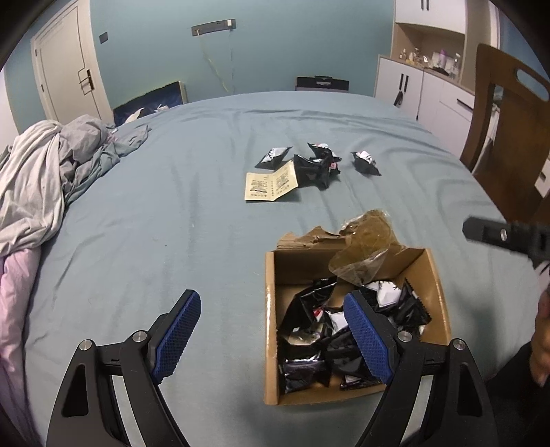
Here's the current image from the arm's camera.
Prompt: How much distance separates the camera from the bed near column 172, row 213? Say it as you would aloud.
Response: Thirty-two centimetres

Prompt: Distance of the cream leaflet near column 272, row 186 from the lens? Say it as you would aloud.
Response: Thirty-five centimetres

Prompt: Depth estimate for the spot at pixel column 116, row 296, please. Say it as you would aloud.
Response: Twenty-three centimetres

